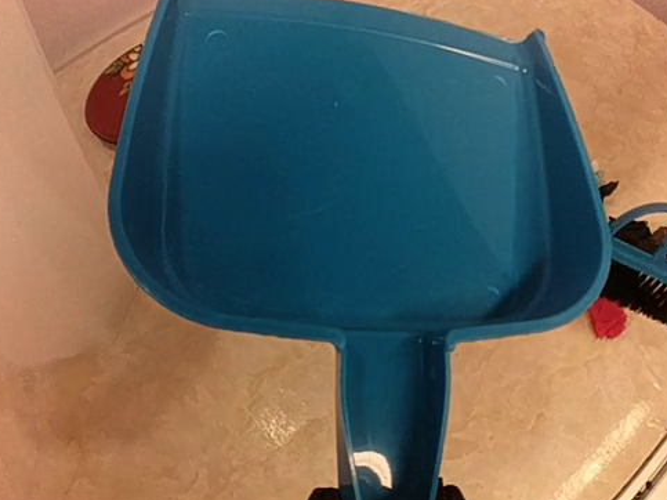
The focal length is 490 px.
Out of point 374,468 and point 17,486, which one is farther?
point 17,486

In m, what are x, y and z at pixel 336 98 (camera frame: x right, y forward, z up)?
(0.000, 0.128, 0.041)

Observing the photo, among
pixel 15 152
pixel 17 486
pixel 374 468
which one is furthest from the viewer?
pixel 17 486

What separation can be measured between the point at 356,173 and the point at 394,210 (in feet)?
0.04

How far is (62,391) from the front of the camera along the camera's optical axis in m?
0.34

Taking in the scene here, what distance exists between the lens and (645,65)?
468mm

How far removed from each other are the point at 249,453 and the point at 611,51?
56.3 cm

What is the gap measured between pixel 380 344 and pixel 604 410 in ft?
1.00

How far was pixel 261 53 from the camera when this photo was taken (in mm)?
129

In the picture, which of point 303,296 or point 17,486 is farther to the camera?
point 17,486

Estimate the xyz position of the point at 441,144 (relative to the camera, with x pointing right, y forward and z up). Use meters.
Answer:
(0.029, 0.129, 0.029)

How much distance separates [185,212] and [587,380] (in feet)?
1.05

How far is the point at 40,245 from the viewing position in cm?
24.2

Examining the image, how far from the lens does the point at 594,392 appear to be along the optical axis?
313mm

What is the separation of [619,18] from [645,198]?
0.30 meters

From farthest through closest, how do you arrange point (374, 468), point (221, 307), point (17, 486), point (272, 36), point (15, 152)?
point (17, 486)
point (15, 152)
point (272, 36)
point (221, 307)
point (374, 468)

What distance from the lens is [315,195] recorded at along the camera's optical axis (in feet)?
0.39

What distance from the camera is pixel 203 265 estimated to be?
10.8 cm

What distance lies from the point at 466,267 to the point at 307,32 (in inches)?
3.18

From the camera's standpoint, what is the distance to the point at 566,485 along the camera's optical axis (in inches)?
11.23

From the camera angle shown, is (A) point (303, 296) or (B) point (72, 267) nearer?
(A) point (303, 296)

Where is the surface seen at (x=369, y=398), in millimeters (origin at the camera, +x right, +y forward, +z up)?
(6, 86, -27)

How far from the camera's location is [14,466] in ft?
1.03
